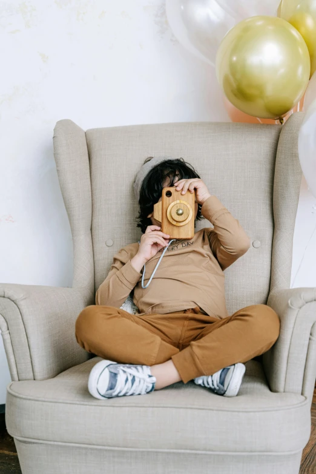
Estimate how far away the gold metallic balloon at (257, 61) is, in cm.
116.2
